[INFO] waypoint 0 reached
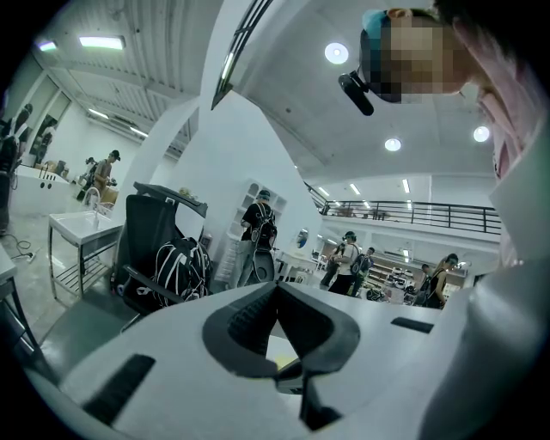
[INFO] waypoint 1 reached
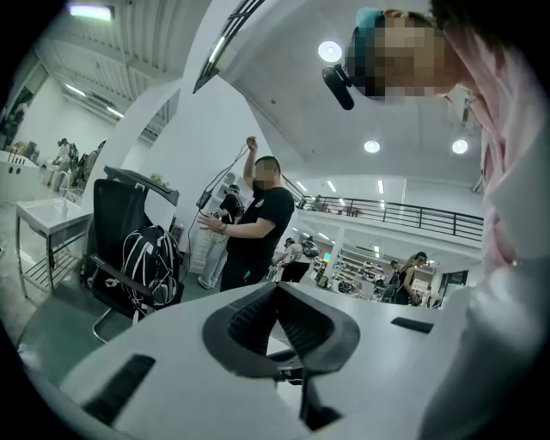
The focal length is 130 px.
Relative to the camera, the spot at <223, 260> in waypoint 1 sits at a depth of 171 cm.
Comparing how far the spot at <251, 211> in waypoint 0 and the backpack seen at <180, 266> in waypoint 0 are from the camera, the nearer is the backpack seen at <180, 266> in waypoint 0.
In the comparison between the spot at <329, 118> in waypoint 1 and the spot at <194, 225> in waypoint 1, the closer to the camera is the spot at <194, 225> in waypoint 1.
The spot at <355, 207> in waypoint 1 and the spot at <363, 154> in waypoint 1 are 234 cm apart.
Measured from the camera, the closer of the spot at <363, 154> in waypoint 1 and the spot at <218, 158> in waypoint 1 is the spot at <218, 158> in waypoint 1.
